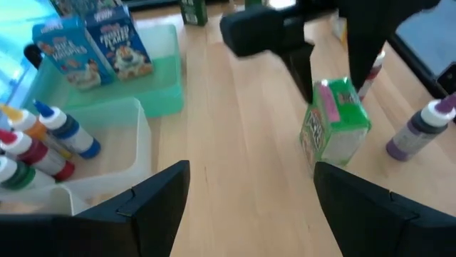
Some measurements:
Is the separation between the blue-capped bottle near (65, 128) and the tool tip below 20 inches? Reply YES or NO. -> YES
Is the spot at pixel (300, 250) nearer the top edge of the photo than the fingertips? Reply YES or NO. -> NO
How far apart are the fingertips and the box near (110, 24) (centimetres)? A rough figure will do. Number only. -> 40
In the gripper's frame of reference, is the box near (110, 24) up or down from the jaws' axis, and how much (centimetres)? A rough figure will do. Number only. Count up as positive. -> 9
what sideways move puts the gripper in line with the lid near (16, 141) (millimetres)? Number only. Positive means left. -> 277
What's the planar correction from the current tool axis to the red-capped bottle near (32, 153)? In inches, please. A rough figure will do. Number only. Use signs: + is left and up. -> [11, -3]
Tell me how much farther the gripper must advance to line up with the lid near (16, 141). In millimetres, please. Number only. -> 166
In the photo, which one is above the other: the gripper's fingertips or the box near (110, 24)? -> the box near (110, 24)
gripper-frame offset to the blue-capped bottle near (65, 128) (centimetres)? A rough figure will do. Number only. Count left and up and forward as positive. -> [24, -5, 20]
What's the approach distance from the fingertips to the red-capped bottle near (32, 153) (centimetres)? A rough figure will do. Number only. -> 18
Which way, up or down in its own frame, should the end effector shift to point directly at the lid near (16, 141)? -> down
